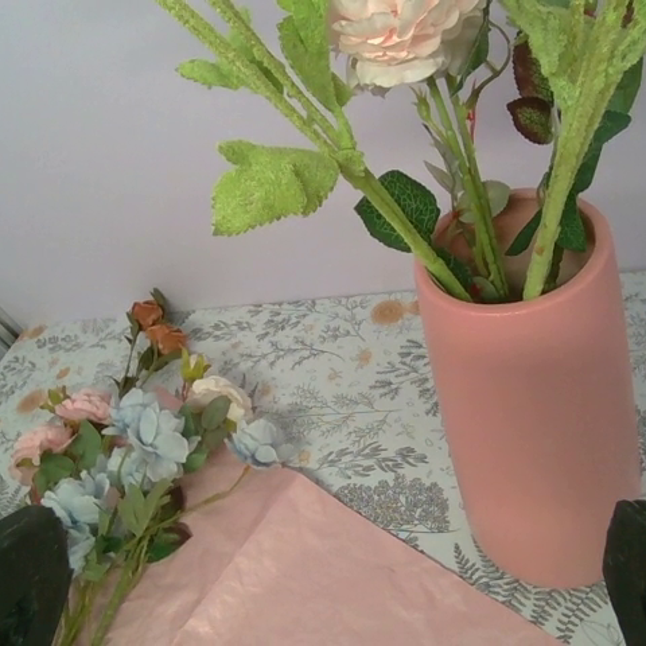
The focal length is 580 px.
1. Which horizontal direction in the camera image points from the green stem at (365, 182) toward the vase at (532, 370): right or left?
Right.
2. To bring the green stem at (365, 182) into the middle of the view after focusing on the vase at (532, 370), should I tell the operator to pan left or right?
Left.
